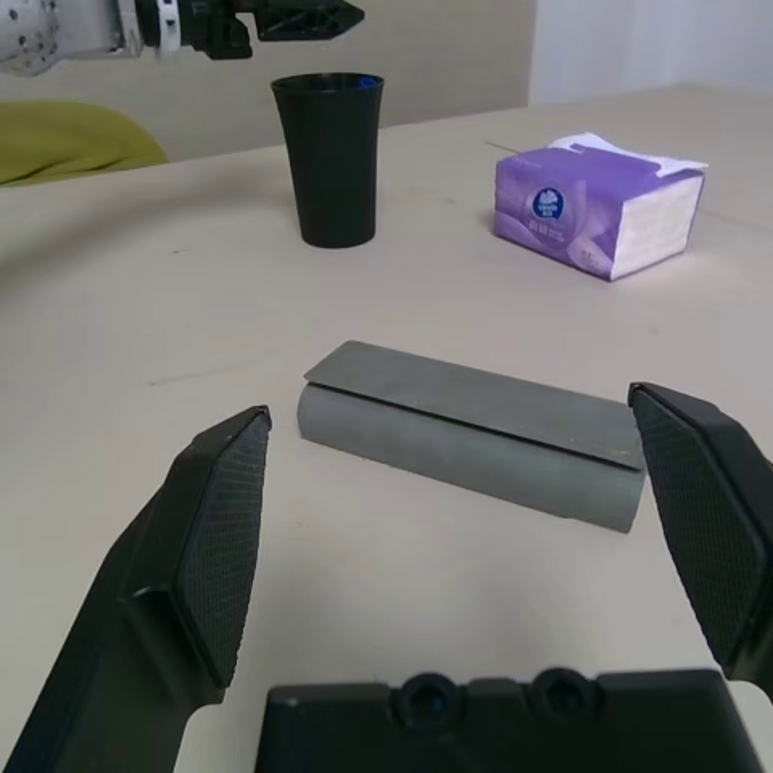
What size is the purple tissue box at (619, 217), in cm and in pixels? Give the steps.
True size ≈ 14.9 cm
Edges: (496, 191), (689, 232)
Size in the image = √((689 − 496)² + (232 − 191)²) = 197 px
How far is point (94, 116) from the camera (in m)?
0.919
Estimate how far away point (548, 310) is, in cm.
41.9
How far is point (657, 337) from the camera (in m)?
0.387
